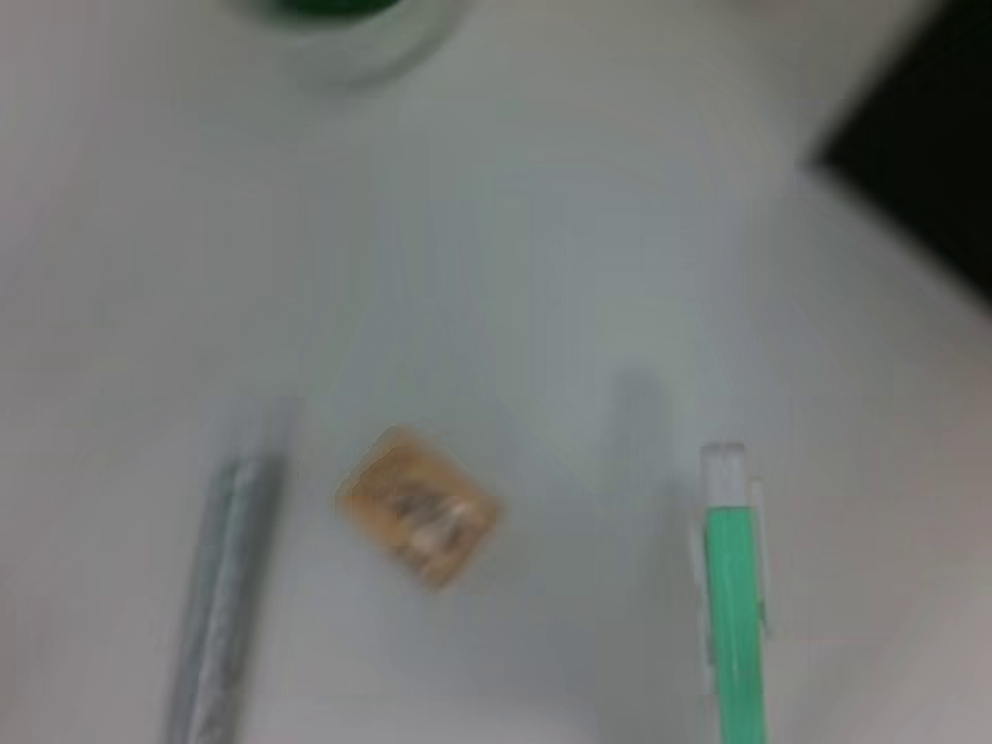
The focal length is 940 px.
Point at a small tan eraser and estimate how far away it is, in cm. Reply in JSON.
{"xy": [411, 499], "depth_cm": 21.4}
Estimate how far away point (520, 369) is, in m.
0.225
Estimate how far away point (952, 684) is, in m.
0.209
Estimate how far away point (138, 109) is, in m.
0.240
